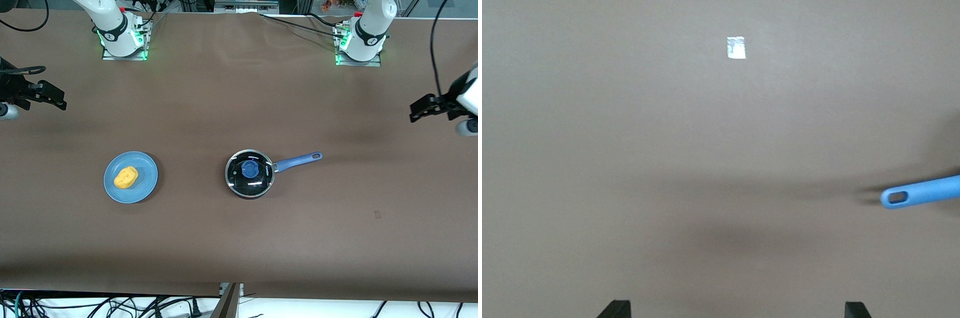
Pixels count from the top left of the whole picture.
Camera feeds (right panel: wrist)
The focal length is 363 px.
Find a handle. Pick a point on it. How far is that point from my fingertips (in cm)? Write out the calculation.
Where the fingertips would meet: at (739, 308), depth ~ 16.4 cm
Handle: at (937, 190), depth ~ 47.9 cm
Ahead = object depth - fingertip depth = 47.9 - 16.4 = 31.5 cm
Right of the fingertips ~ 24.3 cm
Down from the fingertips ~ -3.7 cm
Total distance = sqrt(ahead**2 + right**2 + down**2) = sqrt(31.5**2 + 24.3**2 + (-3.7)**2) = 40.0 cm
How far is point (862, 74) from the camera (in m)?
0.548
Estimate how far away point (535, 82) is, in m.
0.551
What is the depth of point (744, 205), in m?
0.583
